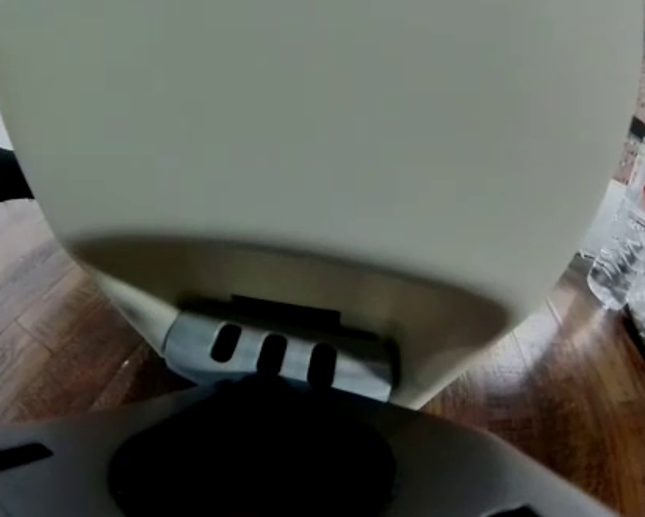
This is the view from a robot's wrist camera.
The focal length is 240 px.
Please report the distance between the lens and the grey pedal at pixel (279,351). 10.5 cm
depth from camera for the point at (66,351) 10.0 cm
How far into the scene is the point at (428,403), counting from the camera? 11.4 cm
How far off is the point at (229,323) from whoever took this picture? 10.4 cm
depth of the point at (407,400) 10.6 cm
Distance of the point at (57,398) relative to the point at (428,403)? 22.2 cm
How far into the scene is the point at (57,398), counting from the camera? 7.4 cm
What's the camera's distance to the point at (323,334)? 11.1 cm
